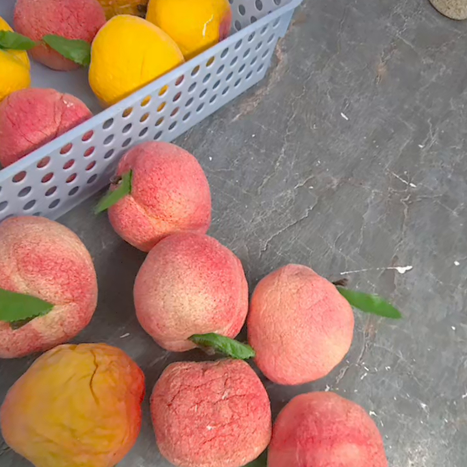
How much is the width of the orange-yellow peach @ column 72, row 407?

6.4 cm.

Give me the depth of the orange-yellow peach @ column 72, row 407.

20.9 cm.

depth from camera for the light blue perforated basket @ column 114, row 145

29.1 cm.

